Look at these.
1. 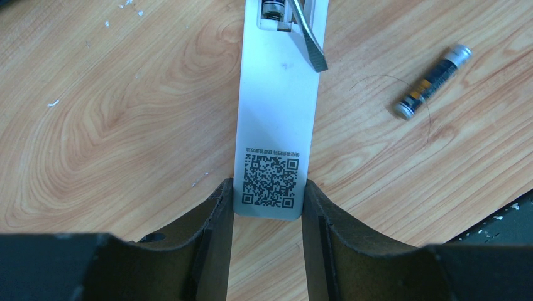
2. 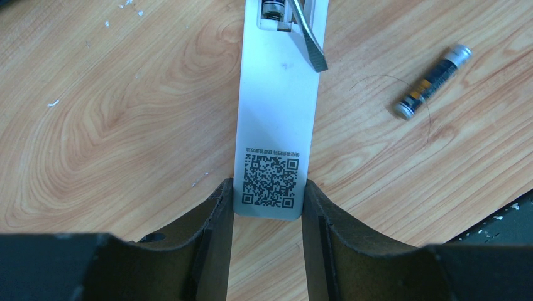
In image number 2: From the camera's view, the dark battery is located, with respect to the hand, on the right.
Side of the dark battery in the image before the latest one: right.
